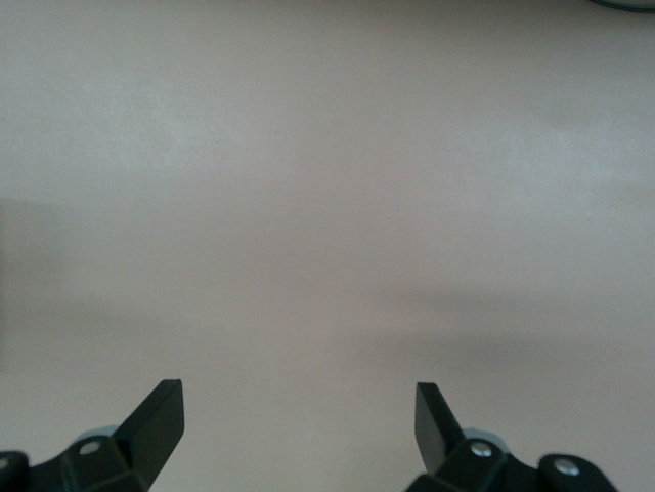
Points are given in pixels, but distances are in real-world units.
Can you estimate how far the spot at x=480, y=152 is from the spot at x=532, y=226? Use a full sentence. A straight line from the spot at x=532, y=226 to the spot at x=480, y=152 would be 13.2 centimeters long.
Could you estimate how far the spot at x=407, y=428 is from the camera? Use a full sentence. The camera is separated from the spot at x=407, y=428 by 60.3 centimeters.
what depth is the spot at x=176, y=316 at
Use a full sentence. Looking through the camera, the spot at x=176, y=316 is about 57.1 centimeters away.
Is the spot at x=102, y=472 in front of the spot at x=373, y=413, as seen from the camera? yes
Let me know the depth of the spot at x=532, y=226. Use a full sentence. The range from the camera to the spot at x=532, y=226 is 57.1 centimeters.
I want to know how far the spot at x=480, y=152 is from the camera. Use a full sentence. The range from the camera to the spot at x=480, y=152 is 55.6 centimeters.
